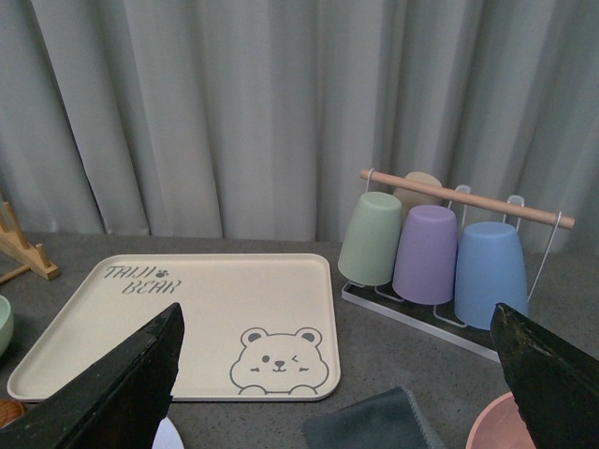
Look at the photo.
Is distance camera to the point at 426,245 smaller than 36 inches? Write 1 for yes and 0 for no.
1

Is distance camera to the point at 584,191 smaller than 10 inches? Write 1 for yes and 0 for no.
0

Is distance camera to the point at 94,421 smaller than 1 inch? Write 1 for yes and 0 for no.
0

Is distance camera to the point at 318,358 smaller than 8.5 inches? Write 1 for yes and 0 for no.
0

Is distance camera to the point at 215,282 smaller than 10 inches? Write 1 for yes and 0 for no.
0

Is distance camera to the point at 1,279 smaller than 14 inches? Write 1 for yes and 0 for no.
0

